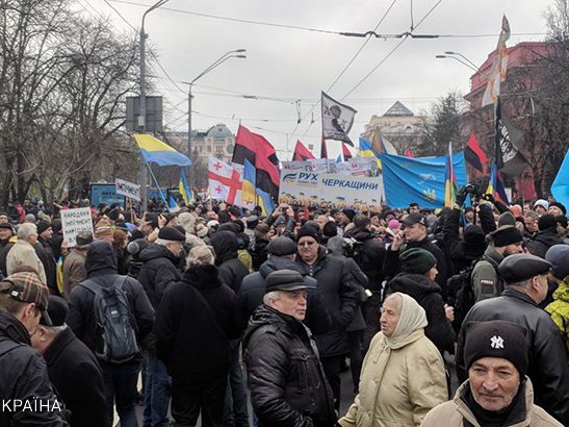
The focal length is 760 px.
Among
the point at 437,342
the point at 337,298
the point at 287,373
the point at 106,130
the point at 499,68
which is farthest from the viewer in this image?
the point at 106,130

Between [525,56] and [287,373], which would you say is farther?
[525,56]

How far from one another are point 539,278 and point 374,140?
21.7 m

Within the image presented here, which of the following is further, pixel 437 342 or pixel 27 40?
pixel 27 40

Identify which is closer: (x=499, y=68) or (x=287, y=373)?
(x=287, y=373)

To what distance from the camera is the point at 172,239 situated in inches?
292

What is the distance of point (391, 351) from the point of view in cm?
431

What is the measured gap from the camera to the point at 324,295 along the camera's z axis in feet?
23.5

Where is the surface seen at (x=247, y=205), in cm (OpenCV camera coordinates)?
(-86, -18, 1756)

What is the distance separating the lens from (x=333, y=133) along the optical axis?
20.2 m

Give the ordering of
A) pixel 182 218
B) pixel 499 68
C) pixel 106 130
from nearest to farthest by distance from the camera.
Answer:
pixel 182 218
pixel 499 68
pixel 106 130

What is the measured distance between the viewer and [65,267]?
25.2ft

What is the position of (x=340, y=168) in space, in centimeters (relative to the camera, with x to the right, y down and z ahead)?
(121, -98, 1649)

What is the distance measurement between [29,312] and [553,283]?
3.79 meters

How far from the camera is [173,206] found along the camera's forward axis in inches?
1027

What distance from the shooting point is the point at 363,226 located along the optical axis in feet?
30.6

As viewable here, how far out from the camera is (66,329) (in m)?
4.34

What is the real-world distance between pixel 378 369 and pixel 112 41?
114ft

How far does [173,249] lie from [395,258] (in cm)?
227

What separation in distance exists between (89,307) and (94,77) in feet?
104

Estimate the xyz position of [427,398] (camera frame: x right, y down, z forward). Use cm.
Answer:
(77, 100, 414)

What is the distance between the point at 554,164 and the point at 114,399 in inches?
1375

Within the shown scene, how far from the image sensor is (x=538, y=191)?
38350 mm
